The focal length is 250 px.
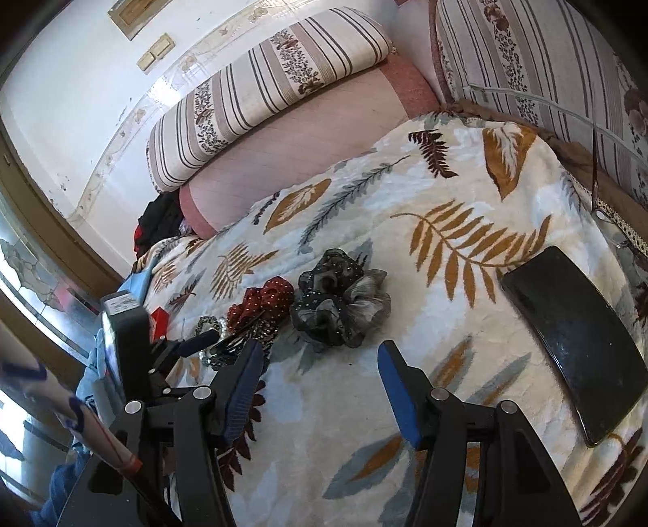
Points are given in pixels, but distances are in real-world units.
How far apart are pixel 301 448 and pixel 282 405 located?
4.9 cm

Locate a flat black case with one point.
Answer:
[574, 345]

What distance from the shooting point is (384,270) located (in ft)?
0.833

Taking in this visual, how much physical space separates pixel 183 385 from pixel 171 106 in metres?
0.952

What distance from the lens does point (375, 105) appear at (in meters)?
0.467

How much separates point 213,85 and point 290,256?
600mm

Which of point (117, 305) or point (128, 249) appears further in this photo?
point (128, 249)

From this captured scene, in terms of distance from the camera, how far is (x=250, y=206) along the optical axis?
64.9 cm

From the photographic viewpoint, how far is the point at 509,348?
5.36 inches

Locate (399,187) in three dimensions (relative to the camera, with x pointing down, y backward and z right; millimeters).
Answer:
(-132, -328, 114)

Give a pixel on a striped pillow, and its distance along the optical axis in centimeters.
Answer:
[267, 89], 43.7 centimeters

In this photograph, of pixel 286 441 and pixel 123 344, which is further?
pixel 286 441

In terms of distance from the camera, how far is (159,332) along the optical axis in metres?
0.412

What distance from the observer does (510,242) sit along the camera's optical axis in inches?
7.41

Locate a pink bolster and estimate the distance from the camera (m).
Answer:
(316, 134), 0.522 m

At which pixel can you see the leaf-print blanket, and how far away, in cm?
[425,194], 29.0 cm

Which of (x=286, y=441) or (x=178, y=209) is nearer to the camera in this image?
(x=286, y=441)

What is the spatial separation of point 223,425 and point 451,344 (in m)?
0.167

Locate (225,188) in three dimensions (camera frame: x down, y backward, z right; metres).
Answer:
(-0.253, -0.622, -0.261)

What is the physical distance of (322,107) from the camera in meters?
0.486

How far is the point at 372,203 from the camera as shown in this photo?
0.338m
